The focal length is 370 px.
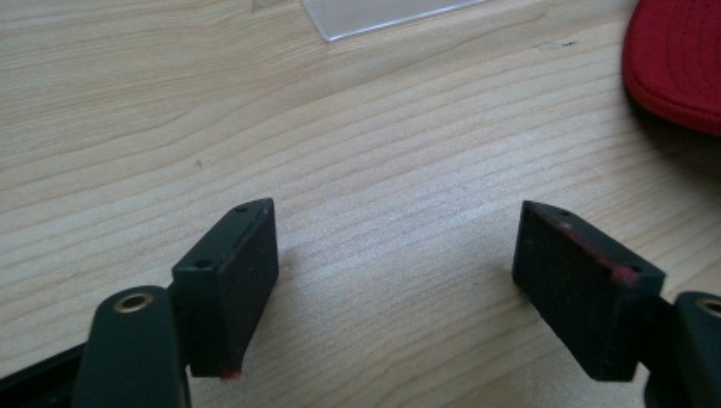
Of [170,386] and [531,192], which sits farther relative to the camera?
[531,192]

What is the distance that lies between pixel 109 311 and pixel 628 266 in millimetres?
98

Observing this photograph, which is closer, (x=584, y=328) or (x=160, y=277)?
(x=584, y=328)

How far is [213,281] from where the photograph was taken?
72mm

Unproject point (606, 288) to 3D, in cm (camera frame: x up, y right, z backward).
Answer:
(-1.7, 4.9, -7.4)

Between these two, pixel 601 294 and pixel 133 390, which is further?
pixel 601 294

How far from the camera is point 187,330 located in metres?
0.073

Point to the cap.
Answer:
(675, 58)

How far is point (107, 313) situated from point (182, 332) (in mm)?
14

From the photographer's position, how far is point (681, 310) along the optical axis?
6.5 centimetres

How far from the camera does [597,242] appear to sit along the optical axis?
81 millimetres

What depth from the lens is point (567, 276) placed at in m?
0.087

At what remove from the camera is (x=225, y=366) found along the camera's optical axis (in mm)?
76

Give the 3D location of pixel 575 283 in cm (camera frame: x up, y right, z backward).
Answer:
(-1.8, 4.9, -8.3)

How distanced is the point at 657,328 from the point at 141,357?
0.299 feet

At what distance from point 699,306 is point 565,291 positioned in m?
0.025

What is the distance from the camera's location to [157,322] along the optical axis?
0.063 metres

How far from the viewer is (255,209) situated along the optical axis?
0.329ft
